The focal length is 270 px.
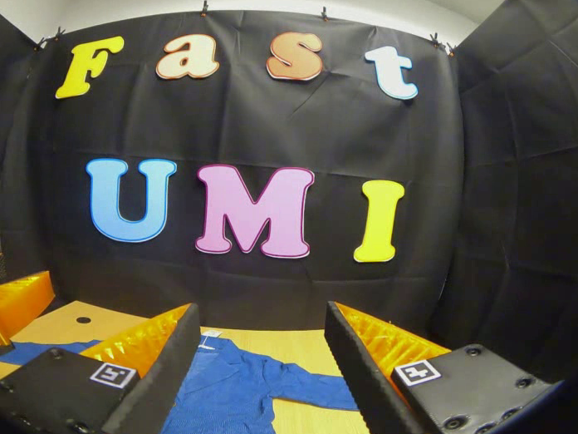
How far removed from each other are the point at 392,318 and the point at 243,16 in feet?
4.838

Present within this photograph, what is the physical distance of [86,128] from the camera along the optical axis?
685 millimetres

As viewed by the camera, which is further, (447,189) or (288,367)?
(447,189)

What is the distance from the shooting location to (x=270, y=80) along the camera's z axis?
2.600 feet

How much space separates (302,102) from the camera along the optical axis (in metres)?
0.812

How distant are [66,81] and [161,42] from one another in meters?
0.421

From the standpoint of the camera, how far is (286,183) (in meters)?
0.805

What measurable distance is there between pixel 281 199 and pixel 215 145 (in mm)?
281

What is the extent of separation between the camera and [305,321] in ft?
2.856

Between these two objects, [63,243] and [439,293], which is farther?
[439,293]

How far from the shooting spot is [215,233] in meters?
0.792

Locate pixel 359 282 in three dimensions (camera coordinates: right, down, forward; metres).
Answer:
(0.247, 0.259, 0.884)

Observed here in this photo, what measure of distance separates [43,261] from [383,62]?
5.328ft

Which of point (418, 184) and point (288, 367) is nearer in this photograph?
point (288, 367)

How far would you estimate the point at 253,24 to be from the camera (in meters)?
0.772

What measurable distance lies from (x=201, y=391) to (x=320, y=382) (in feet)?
0.956

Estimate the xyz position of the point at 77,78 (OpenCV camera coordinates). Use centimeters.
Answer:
(-78.9, -58.4, 63.2)

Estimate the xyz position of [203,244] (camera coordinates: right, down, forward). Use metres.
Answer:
(-0.264, 0.101, 0.791)

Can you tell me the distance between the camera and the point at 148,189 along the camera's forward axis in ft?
2.472

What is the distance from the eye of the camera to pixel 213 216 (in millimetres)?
786

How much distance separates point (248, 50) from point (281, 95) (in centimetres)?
24.7
